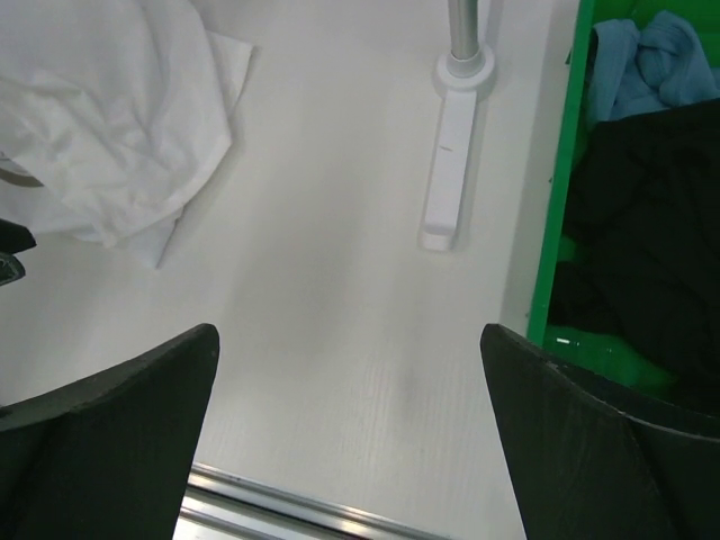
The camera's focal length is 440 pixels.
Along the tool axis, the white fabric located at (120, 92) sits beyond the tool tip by 353 mm.
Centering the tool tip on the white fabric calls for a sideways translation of 242 mm to the left.
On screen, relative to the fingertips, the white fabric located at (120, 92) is higher.
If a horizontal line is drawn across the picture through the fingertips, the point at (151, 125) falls above it.
